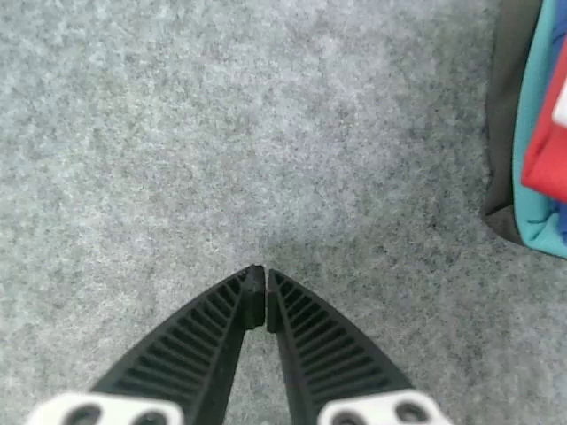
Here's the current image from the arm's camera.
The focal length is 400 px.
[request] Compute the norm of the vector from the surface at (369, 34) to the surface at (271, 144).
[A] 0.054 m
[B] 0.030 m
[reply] A
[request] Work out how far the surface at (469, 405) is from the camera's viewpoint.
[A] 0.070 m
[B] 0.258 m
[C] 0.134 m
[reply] C
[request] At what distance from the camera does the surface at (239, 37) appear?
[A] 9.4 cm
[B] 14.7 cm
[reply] B
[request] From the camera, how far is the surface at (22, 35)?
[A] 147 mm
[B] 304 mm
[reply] A
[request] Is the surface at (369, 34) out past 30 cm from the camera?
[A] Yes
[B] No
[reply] B
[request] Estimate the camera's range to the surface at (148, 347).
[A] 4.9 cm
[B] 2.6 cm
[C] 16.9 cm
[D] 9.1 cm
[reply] D
